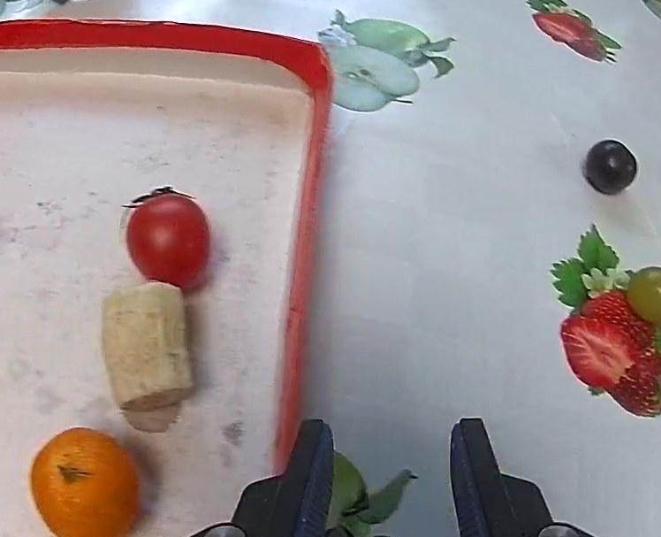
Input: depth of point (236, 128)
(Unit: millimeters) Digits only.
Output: 245
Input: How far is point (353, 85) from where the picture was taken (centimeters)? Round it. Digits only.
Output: 28
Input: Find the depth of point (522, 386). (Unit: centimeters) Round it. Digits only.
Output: 20
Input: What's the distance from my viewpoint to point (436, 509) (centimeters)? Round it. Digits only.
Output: 17
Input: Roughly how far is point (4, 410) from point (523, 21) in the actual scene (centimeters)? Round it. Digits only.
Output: 38
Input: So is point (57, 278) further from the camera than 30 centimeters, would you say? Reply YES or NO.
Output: NO
